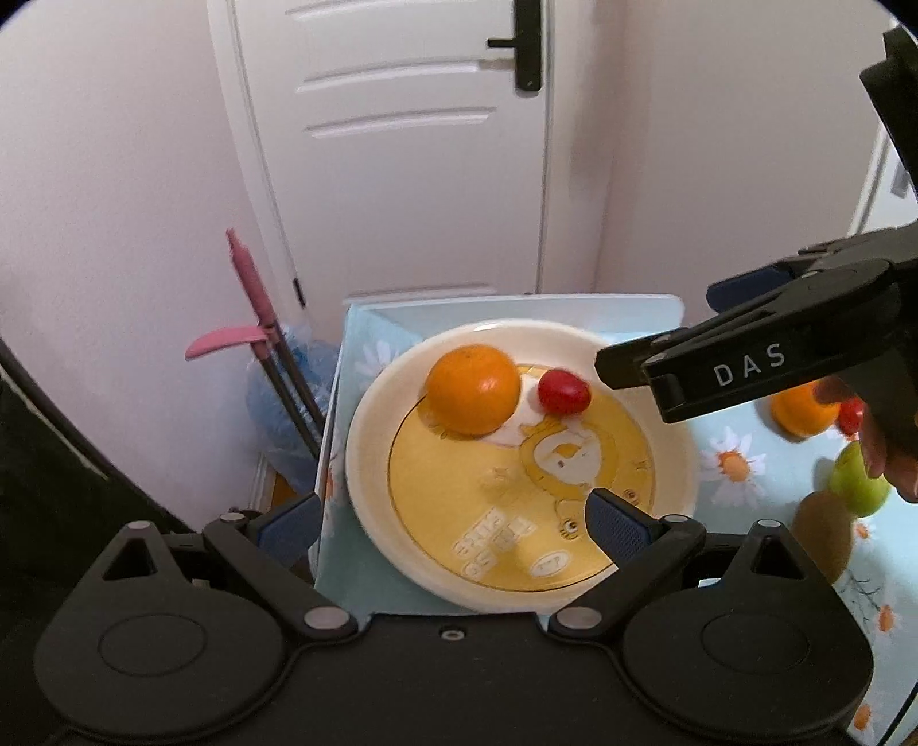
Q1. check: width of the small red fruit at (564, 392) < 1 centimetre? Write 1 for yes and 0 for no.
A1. 0

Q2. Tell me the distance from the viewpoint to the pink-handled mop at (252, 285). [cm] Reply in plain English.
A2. In this image, the depth of the pink-handled mop at (252, 285) is roughly 39 centimetres.

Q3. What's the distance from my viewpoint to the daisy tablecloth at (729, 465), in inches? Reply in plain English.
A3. The depth of the daisy tablecloth at (729, 465) is 10 inches.

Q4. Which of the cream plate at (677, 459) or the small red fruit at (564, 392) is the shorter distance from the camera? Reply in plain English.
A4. The nearer to the camera, of the cream plate at (677, 459) and the small red fruit at (564, 392), is the cream plate.

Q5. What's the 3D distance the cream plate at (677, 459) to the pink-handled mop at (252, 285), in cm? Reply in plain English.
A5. Measured point to point, the cream plate at (677, 459) and the pink-handled mop at (252, 285) are 40 centimetres apart.

